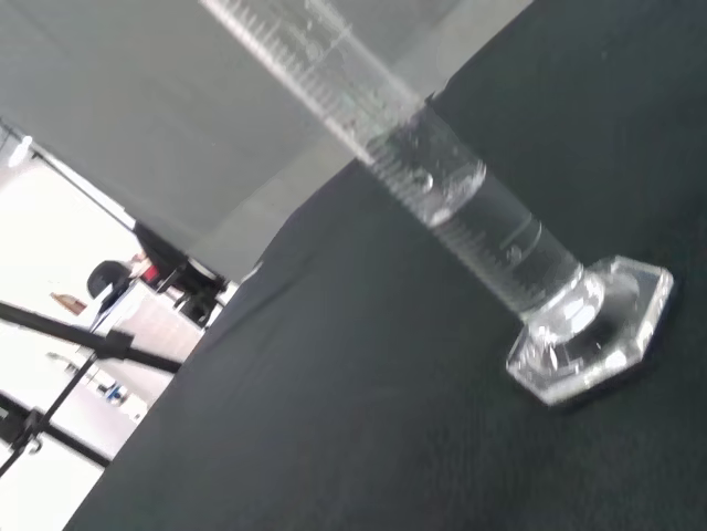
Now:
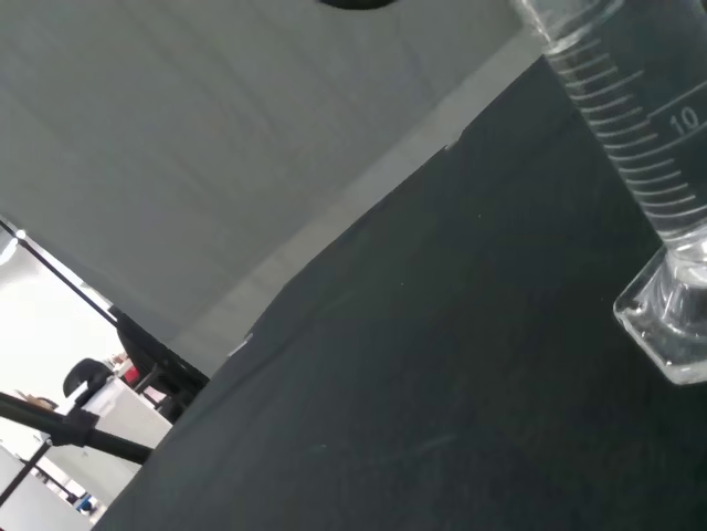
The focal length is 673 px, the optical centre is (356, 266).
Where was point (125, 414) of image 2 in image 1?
[148, 315]
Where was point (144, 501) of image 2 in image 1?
[178, 409]
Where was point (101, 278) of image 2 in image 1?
[117, 191]
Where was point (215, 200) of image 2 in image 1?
[224, 119]
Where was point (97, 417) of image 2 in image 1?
[133, 336]
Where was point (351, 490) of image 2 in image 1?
[327, 419]
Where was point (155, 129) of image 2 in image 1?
[163, 50]
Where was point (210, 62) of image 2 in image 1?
out of view
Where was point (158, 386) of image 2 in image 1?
[177, 286]
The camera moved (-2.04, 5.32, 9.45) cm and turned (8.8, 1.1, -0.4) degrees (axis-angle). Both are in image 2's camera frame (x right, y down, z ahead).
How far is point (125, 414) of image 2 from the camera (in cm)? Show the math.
In image 1: (148, 315)
Lens distortion: small
With the camera's turn undone = (148, 315) rotated by (-8.8, -1.1, 0.4) degrees = (128, 420)
Parallax in y = 420 - 414 = 6 px, too small to triangulate
Depth by eye ≈ 258.2 cm
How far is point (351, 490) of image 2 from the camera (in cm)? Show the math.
In image 1: (327, 419)
Lens distortion: small
With the camera's turn undone = (327, 419) rotated by (-8.8, -1.1, 0.4) degrees = (311, 533)
Parallax in y = 533 - 490 = 43 px
Pixels from centre = 533 - 266 = 267 px
Depth = (focal length × move down - pixels from centre × move ahead) / parallax = (673 × 5.32 - 267 × 9.45) / 43 = (3580.36 - 2523.15) / 43 = 1057.21 / 43 = 24.6 cm
